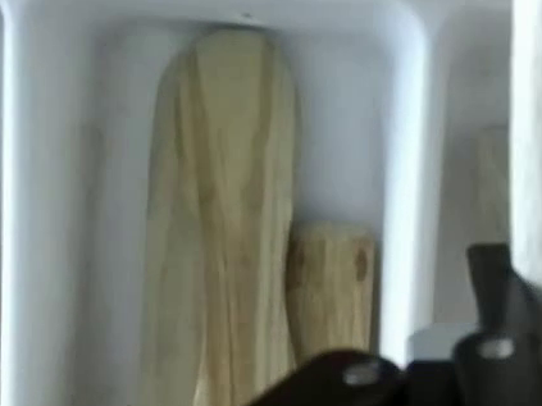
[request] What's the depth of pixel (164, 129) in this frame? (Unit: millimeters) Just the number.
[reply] 248
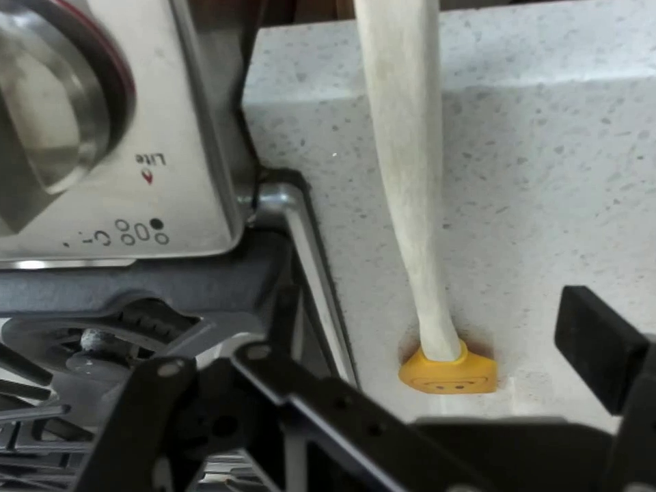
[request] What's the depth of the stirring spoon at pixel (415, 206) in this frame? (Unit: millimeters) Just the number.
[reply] 165
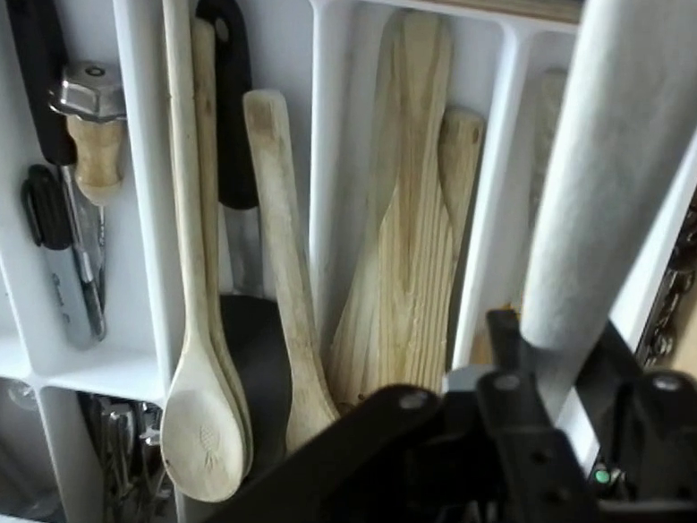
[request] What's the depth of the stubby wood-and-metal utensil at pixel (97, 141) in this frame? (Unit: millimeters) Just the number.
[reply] 381
